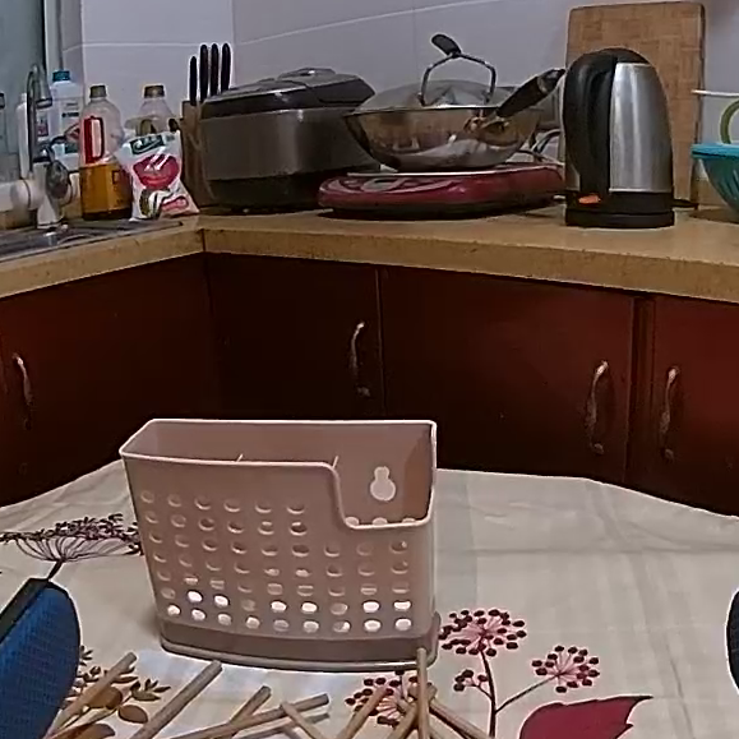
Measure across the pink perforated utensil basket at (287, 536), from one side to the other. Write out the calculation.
True size ≈ 15.8 cm
Edge pixels: (278, 421), (278, 666)
Size in the image = 666 - 421 = 245 px
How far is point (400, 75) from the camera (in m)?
1.59
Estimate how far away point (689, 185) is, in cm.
121.4
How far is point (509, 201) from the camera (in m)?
1.15
